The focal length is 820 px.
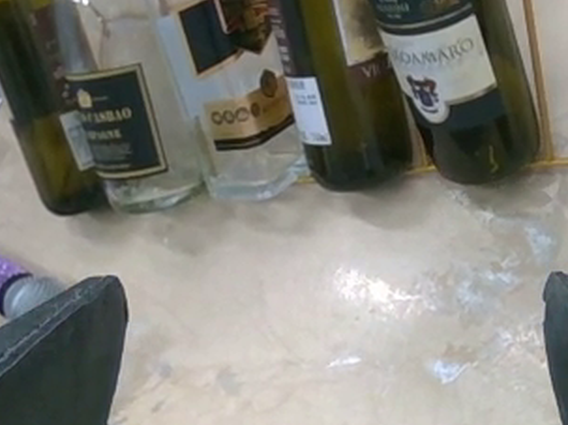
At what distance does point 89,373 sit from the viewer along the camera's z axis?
0.130 meters

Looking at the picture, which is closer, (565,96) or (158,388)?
(565,96)

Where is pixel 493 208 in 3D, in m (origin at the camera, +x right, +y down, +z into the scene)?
(0.140, -0.002, 0.535)

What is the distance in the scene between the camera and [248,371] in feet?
1.902

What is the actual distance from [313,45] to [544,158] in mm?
170

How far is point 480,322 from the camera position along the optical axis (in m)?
0.510

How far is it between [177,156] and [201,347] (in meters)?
0.141

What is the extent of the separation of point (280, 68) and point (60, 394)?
0.464 metres

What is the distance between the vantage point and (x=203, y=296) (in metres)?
0.625

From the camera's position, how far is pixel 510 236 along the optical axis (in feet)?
1.711

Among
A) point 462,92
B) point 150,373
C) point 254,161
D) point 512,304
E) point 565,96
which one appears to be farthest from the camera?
point 150,373

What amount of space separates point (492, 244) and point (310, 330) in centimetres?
13.9

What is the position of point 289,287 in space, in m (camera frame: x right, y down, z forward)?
(0.005, 0.054, 0.590)

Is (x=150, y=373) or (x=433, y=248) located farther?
(x=150, y=373)

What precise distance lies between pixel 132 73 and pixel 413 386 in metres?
0.285

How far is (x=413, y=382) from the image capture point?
20.36 inches

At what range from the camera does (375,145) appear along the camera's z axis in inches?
20.95

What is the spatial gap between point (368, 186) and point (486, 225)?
0.271ft

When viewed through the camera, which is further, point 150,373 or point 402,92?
point 150,373

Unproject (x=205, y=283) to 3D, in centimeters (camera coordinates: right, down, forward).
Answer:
(-5.9, 5.4, 62.8)

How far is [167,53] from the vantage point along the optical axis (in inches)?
22.33

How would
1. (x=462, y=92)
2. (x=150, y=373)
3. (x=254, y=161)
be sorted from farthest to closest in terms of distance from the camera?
1. (x=150, y=373)
2. (x=254, y=161)
3. (x=462, y=92)

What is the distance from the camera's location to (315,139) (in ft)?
1.753
